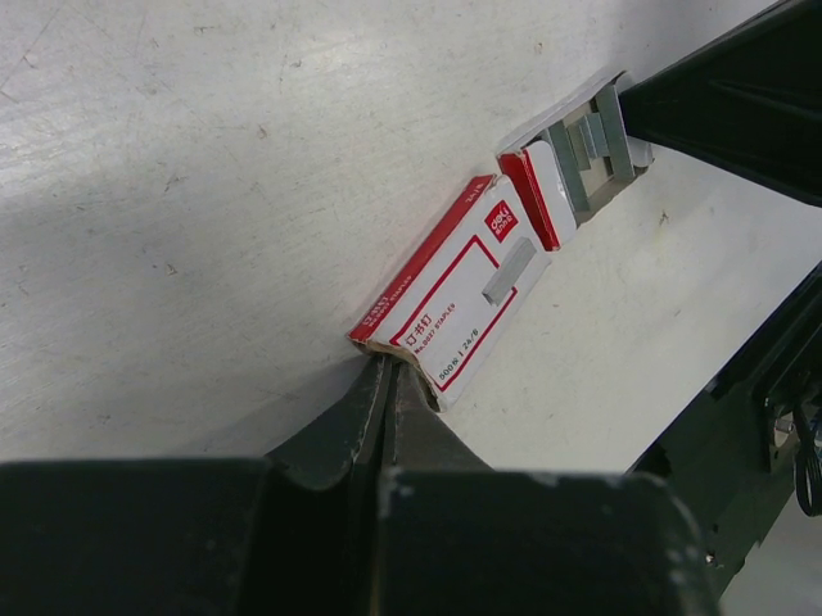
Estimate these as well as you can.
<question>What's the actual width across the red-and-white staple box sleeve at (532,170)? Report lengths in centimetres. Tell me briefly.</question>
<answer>Something like 1.5 cm.</answer>
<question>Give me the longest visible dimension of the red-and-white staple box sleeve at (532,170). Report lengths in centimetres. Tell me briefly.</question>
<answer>3.6 cm end to end.</answer>
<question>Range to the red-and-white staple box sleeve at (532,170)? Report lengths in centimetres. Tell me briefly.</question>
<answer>Approximately 16.4 cm.</answer>
